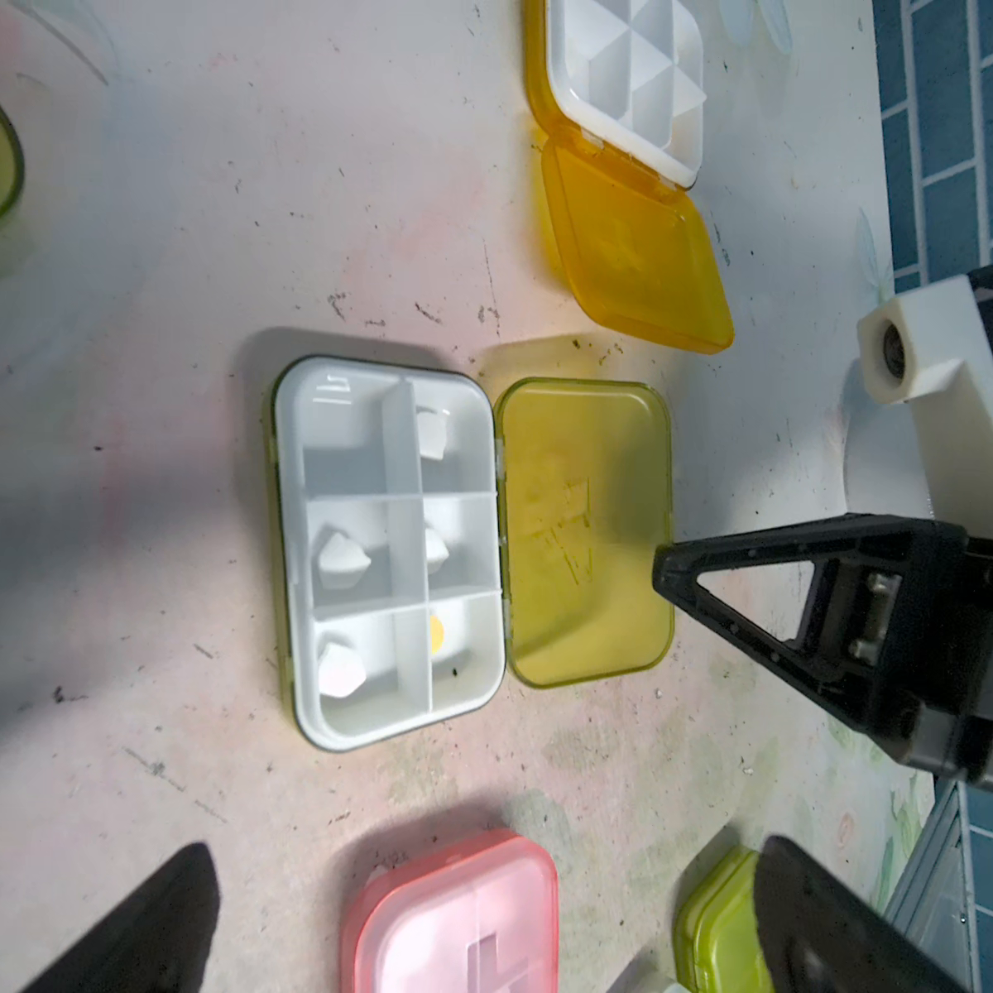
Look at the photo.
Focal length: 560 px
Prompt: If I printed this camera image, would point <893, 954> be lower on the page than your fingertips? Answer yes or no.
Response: Yes.

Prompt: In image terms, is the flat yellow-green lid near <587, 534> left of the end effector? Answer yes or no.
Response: No

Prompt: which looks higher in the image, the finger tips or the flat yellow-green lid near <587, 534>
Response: The flat yellow-green lid near <587, 534>.

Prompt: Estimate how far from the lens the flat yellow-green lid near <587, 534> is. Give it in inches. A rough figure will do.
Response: 9 inches.

